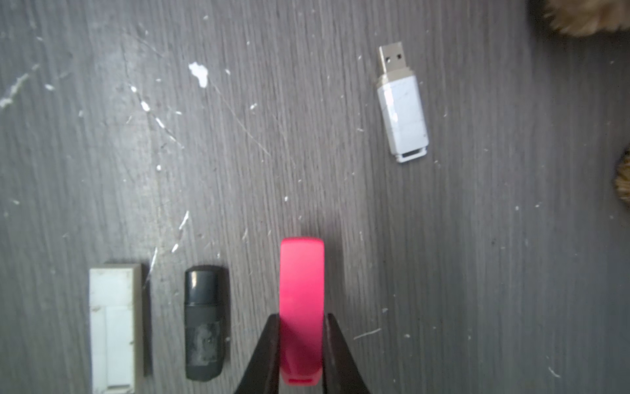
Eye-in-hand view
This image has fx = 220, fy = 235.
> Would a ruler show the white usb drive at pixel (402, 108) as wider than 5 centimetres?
nope
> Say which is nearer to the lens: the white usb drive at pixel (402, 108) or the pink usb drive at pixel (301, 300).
the pink usb drive
